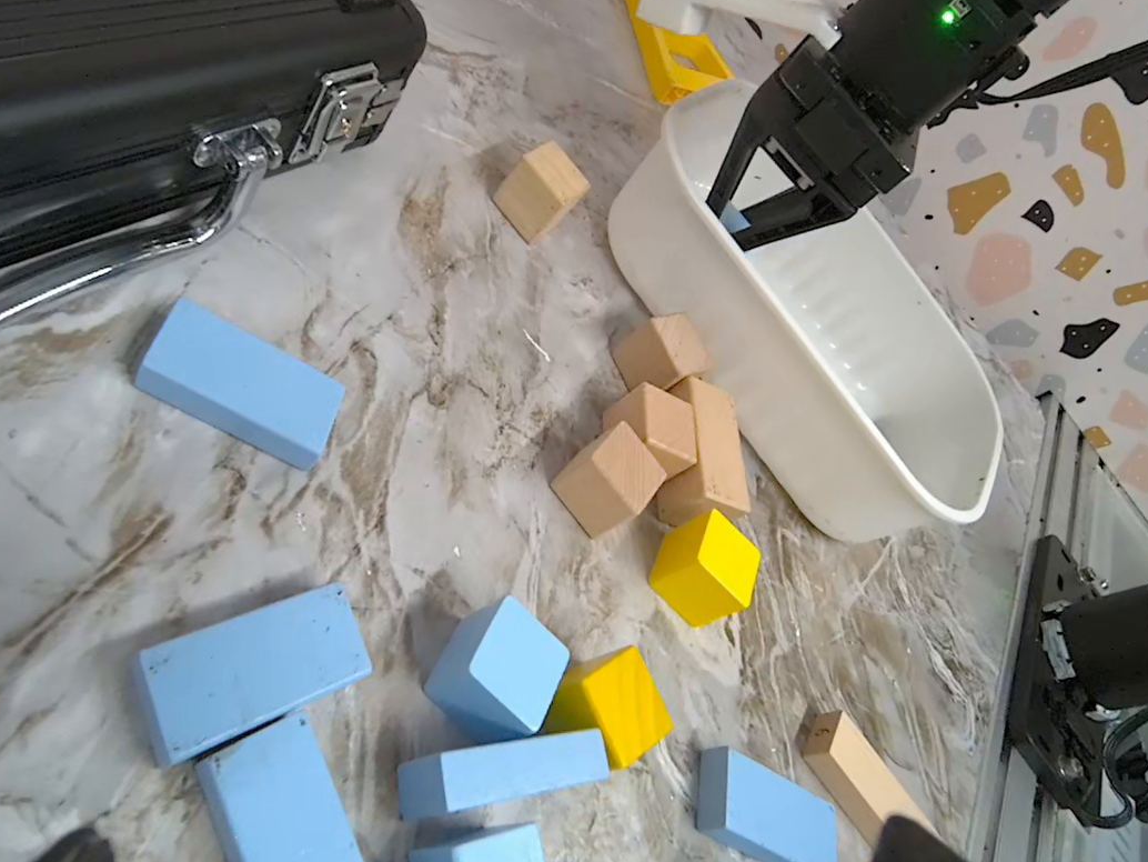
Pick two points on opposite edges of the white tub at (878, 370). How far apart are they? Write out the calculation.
Actual span ≈ 21.9 cm
Opposite edges: (662, 131), (957, 523)
Span in the image = sqrt((957 - 662)^2 + (523 - 131)^2) = 491 px
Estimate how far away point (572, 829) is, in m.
0.256
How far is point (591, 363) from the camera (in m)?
0.360
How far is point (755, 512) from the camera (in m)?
0.383
